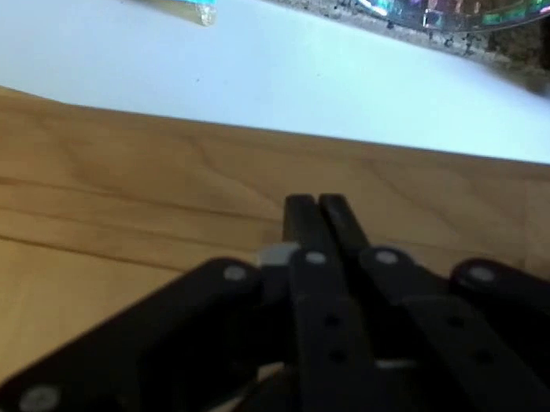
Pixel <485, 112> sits 76.3cm from the camera.
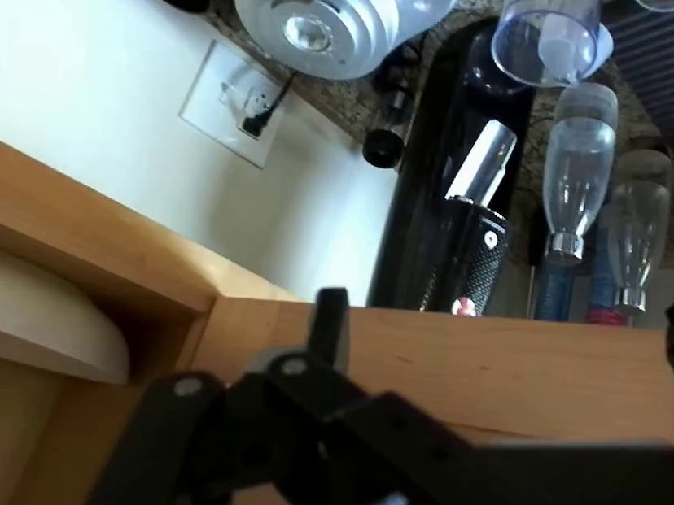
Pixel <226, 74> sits 87.1cm from the camera.
